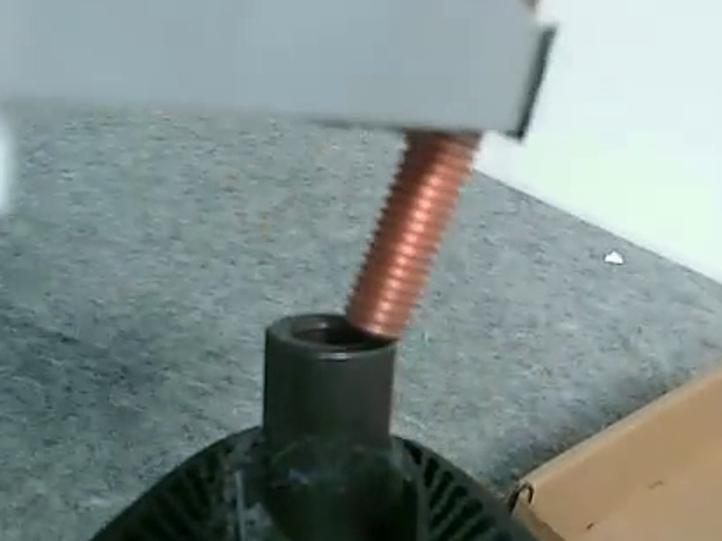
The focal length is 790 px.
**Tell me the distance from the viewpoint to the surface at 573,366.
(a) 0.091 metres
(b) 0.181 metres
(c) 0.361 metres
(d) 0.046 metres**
c

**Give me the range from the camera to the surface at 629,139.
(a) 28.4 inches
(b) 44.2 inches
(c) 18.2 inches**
c

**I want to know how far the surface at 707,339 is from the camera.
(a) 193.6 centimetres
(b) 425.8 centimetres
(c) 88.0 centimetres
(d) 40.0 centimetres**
d

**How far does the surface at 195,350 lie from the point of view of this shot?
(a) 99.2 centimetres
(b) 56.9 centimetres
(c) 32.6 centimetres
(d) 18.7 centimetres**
c

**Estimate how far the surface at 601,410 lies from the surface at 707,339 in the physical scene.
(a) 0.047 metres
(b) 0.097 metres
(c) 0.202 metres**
b

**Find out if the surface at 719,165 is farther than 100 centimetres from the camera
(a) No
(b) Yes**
a

